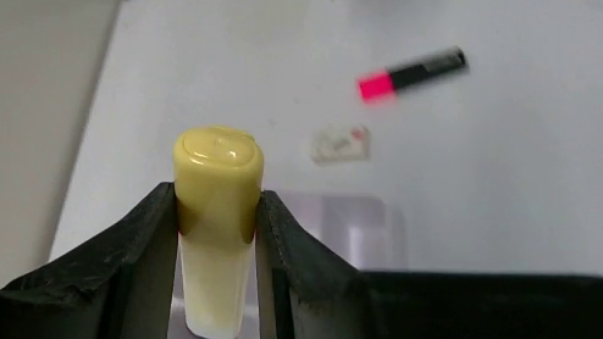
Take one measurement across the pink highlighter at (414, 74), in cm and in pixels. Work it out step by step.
Real size ≈ 10.3 cm
Edge pixels: (360, 91), (465, 59)
Size in the image = sqrt((465 - 360)^2 + (91 - 59)^2) = 110 px
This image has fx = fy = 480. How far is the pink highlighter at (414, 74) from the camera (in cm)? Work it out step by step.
Distance = focal length * real size / size in the image = 480 * 10.3 / 110 = 44.9 cm
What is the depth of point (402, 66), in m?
0.48
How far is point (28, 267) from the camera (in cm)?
59.5
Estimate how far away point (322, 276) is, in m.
0.08
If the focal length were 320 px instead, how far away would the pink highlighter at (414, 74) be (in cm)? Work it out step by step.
Distance = focal length * real size / size in the image = 320 * 10.3 / 110 = 30.0 cm
